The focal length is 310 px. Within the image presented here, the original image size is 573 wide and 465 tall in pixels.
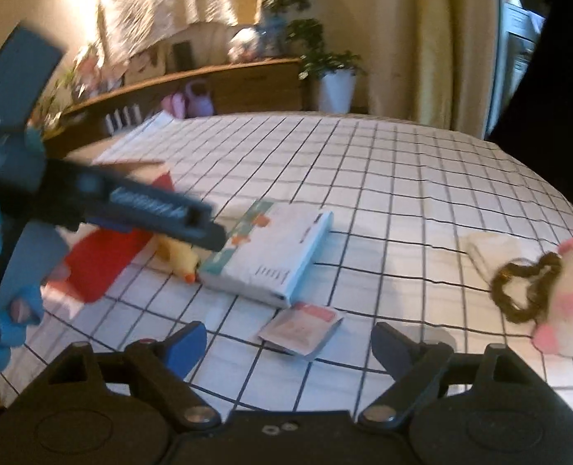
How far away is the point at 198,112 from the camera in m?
1.611

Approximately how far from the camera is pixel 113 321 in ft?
0.765

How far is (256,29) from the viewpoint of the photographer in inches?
58.01

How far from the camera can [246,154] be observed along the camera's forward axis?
48.5 centimetres

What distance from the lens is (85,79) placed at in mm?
1542

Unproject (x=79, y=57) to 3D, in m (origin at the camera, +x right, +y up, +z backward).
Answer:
(-1.391, 1.206, -1.448)

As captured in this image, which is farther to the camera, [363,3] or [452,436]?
[363,3]

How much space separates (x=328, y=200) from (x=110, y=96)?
70.27 inches

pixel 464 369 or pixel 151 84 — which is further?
pixel 151 84

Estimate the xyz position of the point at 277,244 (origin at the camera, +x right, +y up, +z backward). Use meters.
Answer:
(-0.008, -0.011, -0.272)

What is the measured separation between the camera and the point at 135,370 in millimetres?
70

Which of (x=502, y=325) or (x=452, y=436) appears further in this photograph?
(x=502, y=325)

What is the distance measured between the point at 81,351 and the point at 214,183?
37.0cm

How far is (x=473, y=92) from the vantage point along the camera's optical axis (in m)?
1.167

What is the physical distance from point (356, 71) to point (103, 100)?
1.503m

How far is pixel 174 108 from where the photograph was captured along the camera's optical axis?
1.595 meters

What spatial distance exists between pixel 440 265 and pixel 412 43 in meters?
1.463
